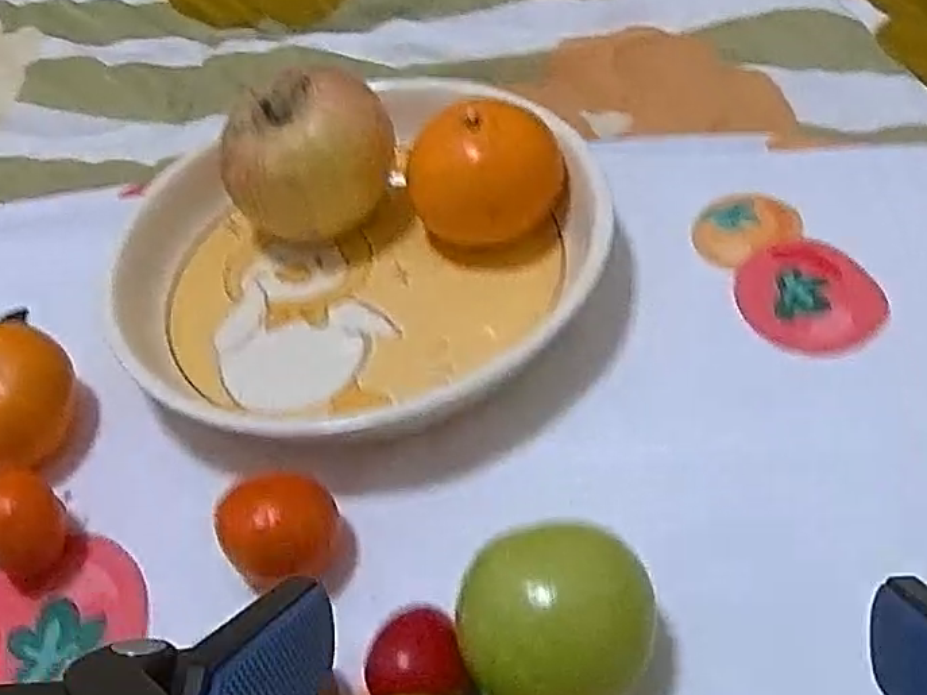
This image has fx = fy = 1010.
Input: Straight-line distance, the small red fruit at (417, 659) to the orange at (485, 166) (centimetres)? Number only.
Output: 18.9
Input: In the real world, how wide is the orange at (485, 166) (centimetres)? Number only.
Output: 6.1
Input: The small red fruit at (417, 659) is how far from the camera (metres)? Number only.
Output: 0.264
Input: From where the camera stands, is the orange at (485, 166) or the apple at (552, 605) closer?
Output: apple
